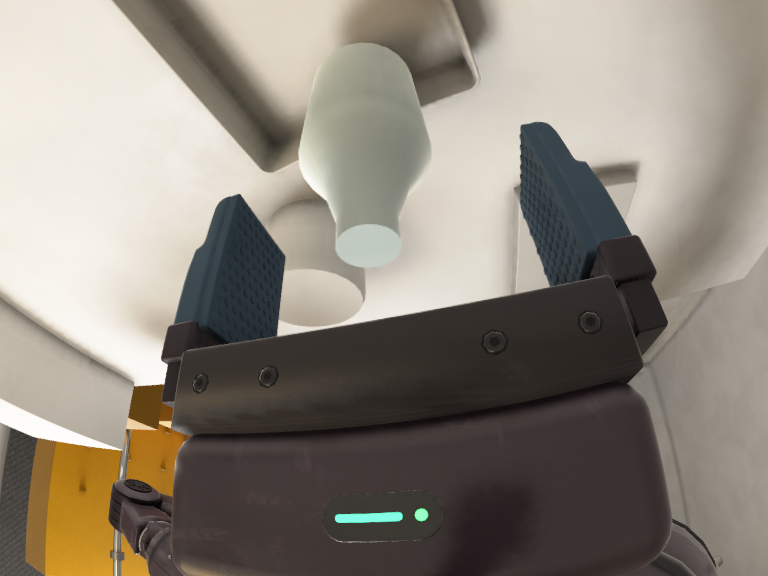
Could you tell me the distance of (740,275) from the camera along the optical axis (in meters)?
0.538

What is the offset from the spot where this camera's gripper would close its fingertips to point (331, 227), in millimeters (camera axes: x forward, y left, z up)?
(223, 50, 25)

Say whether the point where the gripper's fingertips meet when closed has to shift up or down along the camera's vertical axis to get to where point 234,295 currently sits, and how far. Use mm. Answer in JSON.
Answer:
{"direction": "down", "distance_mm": 34}

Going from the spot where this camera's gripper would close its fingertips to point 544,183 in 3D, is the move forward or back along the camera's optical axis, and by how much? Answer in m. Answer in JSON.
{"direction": "back", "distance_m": 0.033}

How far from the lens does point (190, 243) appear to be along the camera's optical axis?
40.2cm

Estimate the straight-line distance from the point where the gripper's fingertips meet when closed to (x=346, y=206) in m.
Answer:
0.023

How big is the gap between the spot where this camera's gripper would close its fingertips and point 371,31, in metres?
0.181

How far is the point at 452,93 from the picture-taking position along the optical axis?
233 mm

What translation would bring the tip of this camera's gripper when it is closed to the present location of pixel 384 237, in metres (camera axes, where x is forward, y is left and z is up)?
(0.014, 0.001, -0.013)

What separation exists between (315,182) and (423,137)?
5.5 centimetres

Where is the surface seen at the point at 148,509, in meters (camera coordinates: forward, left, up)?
(0.475, 0.401, -0.377)

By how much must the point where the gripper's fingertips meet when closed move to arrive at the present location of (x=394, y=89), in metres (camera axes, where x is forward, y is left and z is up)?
(0.038, -0.004, 0.064)

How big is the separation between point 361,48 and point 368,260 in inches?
5.38

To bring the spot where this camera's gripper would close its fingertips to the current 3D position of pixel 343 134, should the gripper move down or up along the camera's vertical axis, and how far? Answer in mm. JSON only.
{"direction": "up", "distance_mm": 34}

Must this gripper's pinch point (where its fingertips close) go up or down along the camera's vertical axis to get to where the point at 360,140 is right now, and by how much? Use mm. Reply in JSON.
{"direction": "up", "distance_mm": 30}

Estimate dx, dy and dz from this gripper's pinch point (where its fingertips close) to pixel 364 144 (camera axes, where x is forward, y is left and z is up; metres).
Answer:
(0.023, 0.009, 0.028)

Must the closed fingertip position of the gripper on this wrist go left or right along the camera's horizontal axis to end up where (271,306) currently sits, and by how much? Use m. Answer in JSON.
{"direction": "left", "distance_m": 0.041}

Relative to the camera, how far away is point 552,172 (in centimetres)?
8.9

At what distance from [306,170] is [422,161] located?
56 mm

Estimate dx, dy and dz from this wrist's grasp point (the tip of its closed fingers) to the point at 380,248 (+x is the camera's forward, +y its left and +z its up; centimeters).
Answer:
(1.9, 0.2, -1.6)
